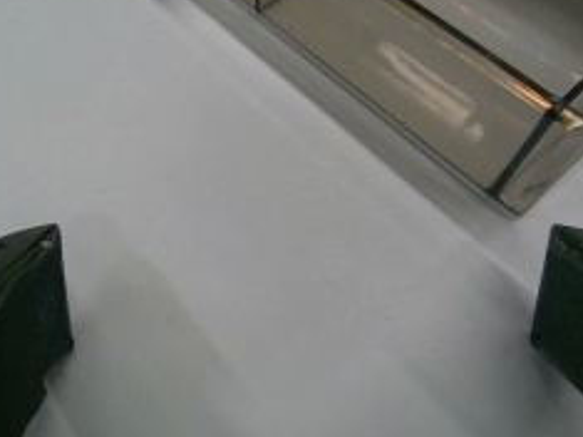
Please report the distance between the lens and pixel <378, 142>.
about 0.122 m
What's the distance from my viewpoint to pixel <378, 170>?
about 0.119 m
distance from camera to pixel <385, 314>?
about 0.104 m
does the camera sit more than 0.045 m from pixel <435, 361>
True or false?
true
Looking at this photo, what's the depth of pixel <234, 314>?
about 0.102 m
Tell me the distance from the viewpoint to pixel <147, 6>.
about 0.139 m
